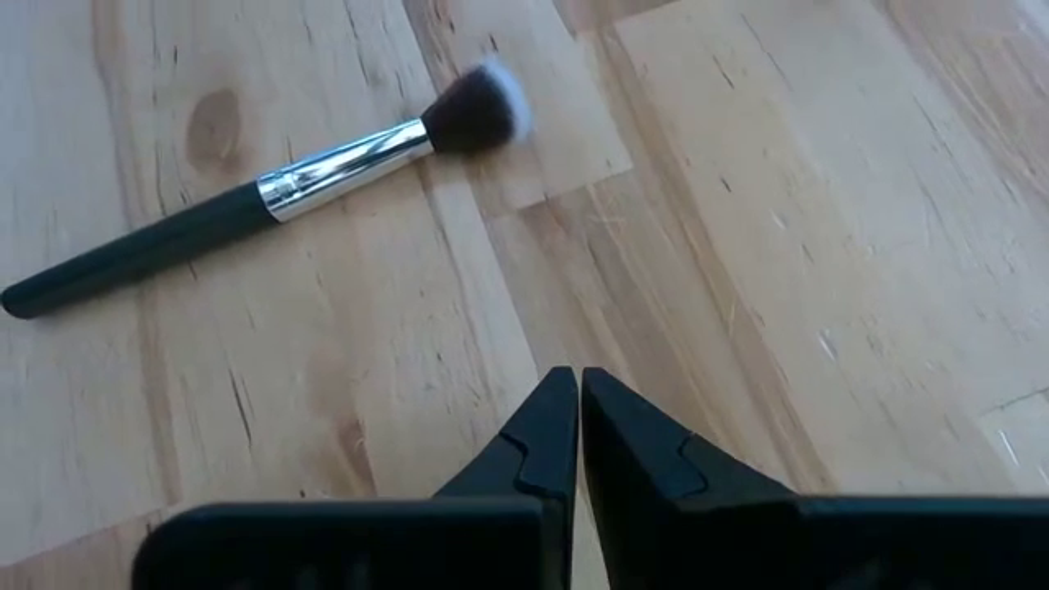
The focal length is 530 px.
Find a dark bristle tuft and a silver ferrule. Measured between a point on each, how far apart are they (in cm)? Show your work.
Dark bristle tuft: pixel (479, 117), depth ≈ 13.9 cm
Silver ferrule: pixel (318, 179), depth ≈ 13.8 cm
Offset across the image ≈ 4.5 cm
Depth offset = 13.9 - 13.8 = 0.1 cm
Distance = sqrt(offset across the image^2 + depth offset^2) = sqrt(4.5^2 + 0.1^2) = 4.5 cm
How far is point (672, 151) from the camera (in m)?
0.144
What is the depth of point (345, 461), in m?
0.121
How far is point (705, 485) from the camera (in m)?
0.061
